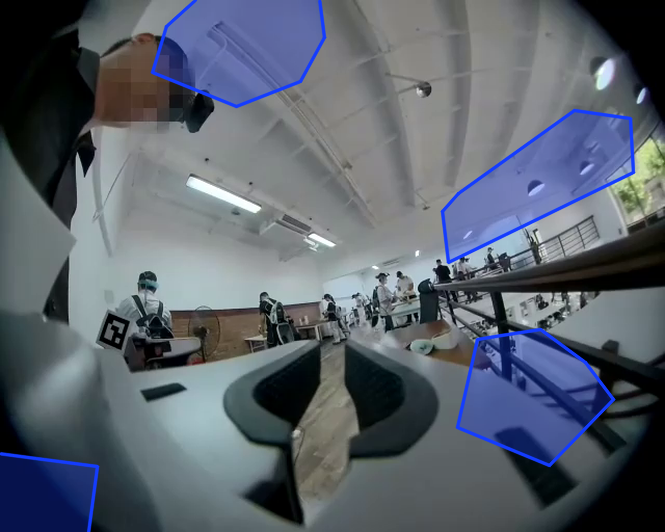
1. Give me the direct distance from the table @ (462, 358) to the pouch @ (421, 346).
roughly 0.23 m
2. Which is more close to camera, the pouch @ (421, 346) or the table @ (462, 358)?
The table sits closer.
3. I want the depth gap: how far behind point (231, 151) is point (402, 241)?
by 2.88 m
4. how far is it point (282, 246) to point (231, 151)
About 3.08 m apart.
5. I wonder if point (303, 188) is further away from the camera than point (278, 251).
nope
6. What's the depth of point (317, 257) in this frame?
Around 6.06 m.
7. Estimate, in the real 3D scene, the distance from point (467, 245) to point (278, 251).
Roughly 6.09 m.
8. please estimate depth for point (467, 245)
4.24 m or so.
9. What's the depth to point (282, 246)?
Somewhere near 4.64 m.
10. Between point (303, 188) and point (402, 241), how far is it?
My estimate is 3.37 m.
